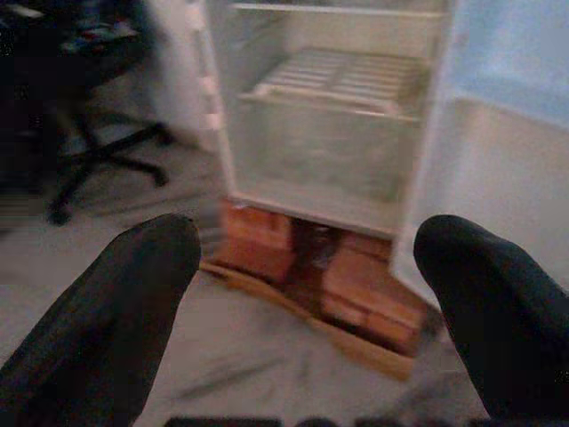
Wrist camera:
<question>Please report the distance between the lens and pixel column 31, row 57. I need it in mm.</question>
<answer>About 887 millimeters</answer>
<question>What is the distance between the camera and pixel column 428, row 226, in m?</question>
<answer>About 0.100 meters</answer>
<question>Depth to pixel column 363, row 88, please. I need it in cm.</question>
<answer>About 74.0 centimeters</answer>
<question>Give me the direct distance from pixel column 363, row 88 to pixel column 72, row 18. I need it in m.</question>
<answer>About 0.832 meters</answer>
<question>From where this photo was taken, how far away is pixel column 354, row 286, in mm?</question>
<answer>About 749 millimeters</answer>
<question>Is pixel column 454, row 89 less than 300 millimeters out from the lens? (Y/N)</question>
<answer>N</answer>
